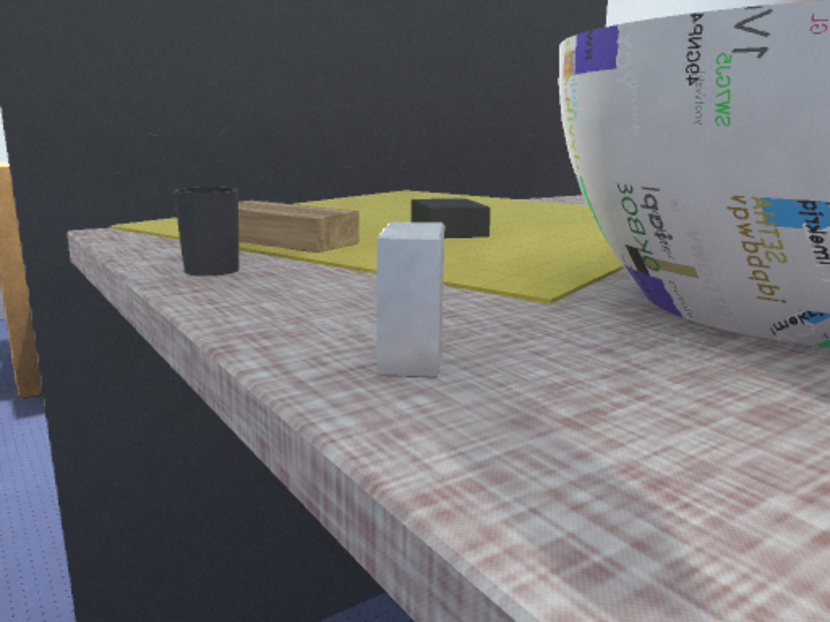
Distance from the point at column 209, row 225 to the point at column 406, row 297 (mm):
197
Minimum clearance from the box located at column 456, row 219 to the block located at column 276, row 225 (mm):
58
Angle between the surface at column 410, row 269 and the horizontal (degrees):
90
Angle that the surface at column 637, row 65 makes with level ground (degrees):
86
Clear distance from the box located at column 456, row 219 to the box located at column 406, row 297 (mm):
253
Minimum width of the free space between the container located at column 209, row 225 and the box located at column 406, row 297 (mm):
163
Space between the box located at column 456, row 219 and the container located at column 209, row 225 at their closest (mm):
158
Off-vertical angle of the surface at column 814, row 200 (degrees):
22
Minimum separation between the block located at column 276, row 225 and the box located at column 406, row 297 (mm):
196
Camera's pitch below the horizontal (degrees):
16
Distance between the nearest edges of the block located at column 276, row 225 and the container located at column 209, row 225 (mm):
54
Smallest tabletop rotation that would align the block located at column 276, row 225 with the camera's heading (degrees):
57
